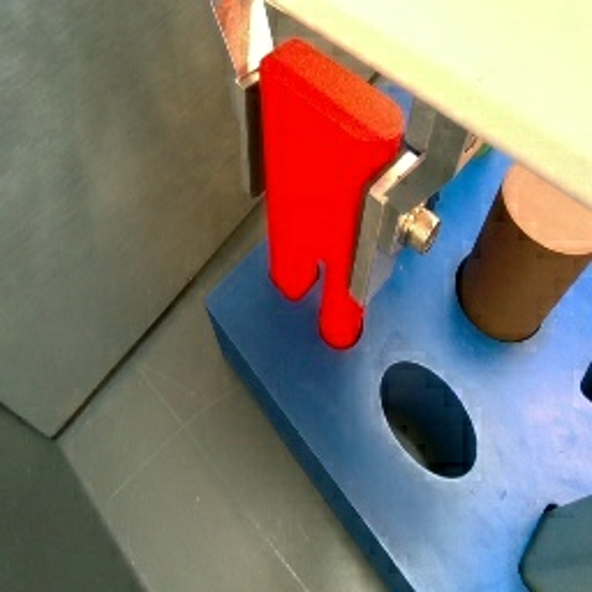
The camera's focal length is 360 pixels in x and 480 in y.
Straight-line distance, point (507, 52) to the blue board at pixel (350, 475): 13 cm.
The depth of point (283, 234) is 16 cm.
Along the camera's viewing axis, the blue board at pixel (350, 475) is 15 cm out.
Point (280, 179) and point (334, 419) differ in depth, and the closer of them is point (280, 179).
For point (507, 52) versus point (477, 294), closer to the camera is point (507, 52).
Point (549, 491) is at a depth of 14 cm.
Point (549, 491) and point (280, 179) sit about 14 cm from each other.
